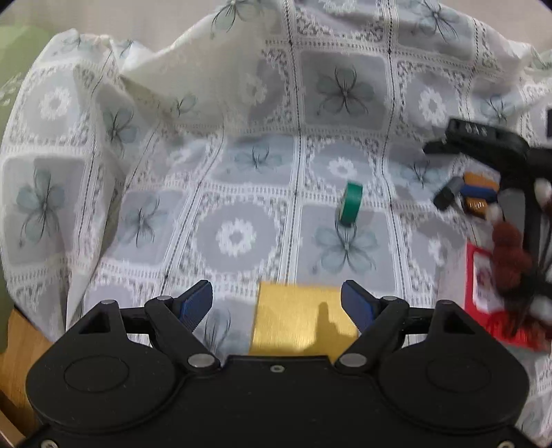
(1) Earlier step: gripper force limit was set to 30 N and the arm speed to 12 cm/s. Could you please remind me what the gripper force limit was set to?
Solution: The gripper force limit was set to 30 N.
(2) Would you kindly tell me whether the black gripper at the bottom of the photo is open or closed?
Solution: It is open
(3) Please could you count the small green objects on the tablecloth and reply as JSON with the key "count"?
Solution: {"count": 1}
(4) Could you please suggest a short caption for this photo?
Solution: Robot gripper over a patterned tablecloth
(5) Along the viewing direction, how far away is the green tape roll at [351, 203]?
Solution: ~269 millimeters
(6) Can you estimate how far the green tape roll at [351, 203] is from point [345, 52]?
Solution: ~178 millimeters
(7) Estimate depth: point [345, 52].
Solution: ~240 millimeters
